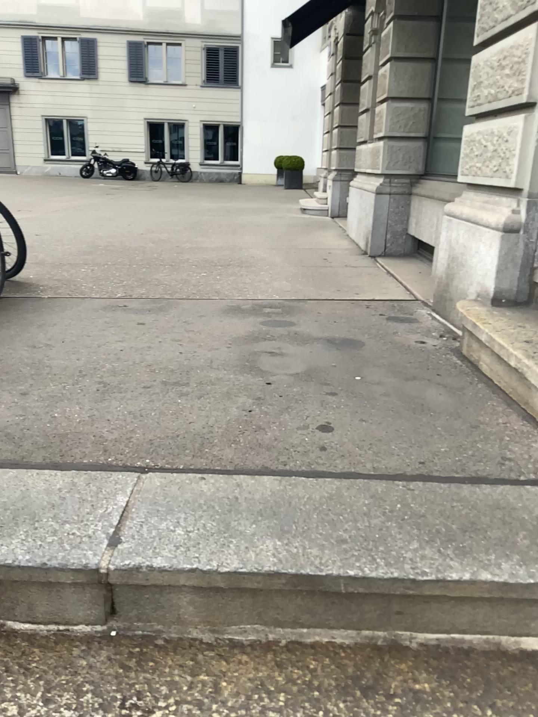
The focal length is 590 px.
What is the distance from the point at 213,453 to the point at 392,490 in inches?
17.9

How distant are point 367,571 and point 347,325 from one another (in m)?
1.99

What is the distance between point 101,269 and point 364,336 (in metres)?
2.82

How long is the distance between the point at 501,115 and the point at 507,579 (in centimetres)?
206

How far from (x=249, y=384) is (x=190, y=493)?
2.51ft

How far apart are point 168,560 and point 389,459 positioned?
652 millimetres

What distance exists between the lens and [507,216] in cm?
238

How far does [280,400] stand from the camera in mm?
1883

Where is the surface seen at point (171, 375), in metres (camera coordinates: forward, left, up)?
(2.12, 0.35, -0.09)

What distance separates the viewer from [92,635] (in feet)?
3.71

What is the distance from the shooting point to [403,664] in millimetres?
1090

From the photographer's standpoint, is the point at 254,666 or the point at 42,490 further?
the point at 42,490

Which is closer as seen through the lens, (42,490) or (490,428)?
(42,490)

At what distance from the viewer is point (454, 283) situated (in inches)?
108

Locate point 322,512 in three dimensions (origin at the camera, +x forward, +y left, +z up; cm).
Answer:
(125, -12, -34)

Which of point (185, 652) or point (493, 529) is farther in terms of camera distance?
point (493, 529)

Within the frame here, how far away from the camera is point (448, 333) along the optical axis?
9.17 ft

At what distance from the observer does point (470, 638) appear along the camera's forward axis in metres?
1.14

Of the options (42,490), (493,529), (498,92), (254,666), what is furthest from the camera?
(498,92)

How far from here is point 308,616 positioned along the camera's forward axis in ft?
3.74

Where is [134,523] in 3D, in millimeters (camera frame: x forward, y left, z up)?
(1196, 271, -352)

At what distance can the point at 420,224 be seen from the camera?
4.70m

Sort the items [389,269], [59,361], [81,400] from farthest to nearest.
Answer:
[389,269] → [59,361] → [81,400]
